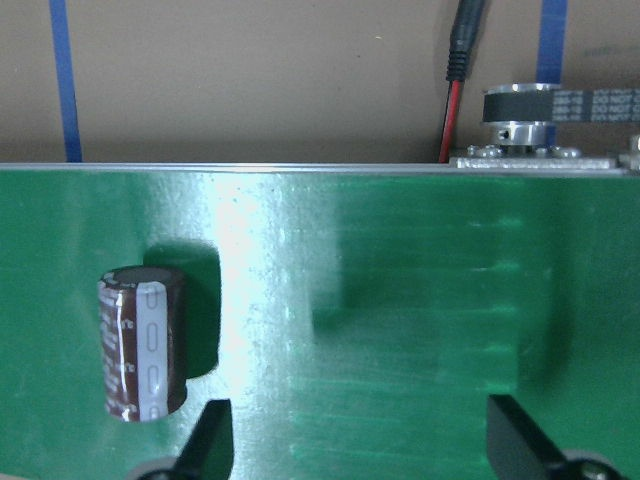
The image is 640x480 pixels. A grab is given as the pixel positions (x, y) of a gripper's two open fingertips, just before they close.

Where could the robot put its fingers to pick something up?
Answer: [[98, 330], [211, 343]]

